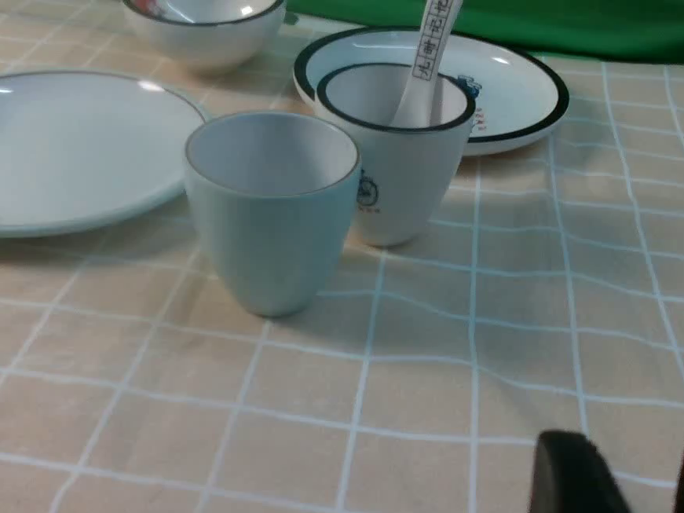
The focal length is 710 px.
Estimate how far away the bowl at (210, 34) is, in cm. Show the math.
Actual size ≈ 9.1 cm
Edges: (139, 36), (274, 36)
Apparent size = 274 − 139 = 135 px
Depth = focal length × actual size / apparent size = 710 × 9.1 / 135 = 47.9 cm
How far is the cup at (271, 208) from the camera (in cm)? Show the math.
Actual size ≈ 9.3 cm
Edges: (268, 316), (274, 112)
Apparent size = √((274 − 268)² + (316 − 112)²) = 204 px
Depth = focal length × actual size / apparent size = 710 × 9.3 / 204 = 32.4 cm
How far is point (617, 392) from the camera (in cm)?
31.3
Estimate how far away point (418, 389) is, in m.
0.304
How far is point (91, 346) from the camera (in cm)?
30.6
